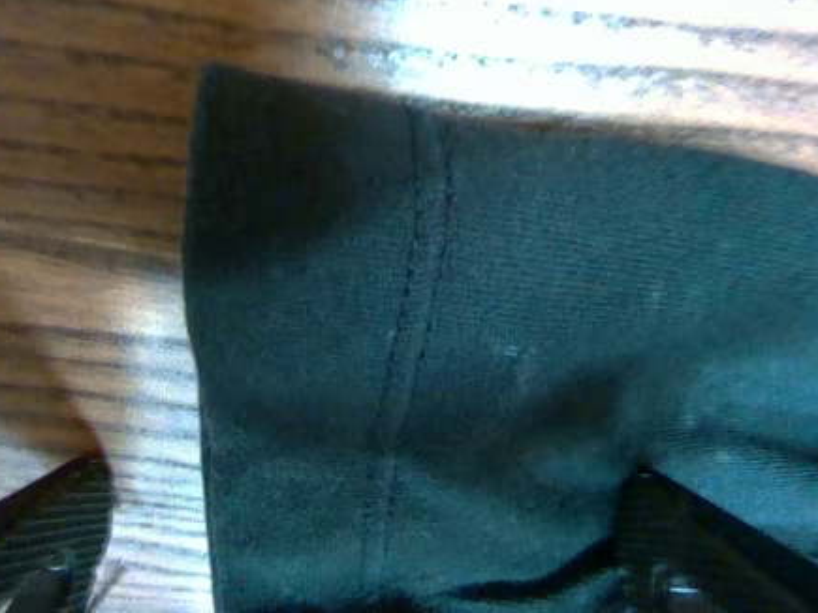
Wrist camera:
The lateral move that lines the hand up with the dark fabric near (510, 311) is 2.0 cm to the right.
Per the wrist feed, pointing the jaws at the dark fabric near (510, 311) needs a move up.
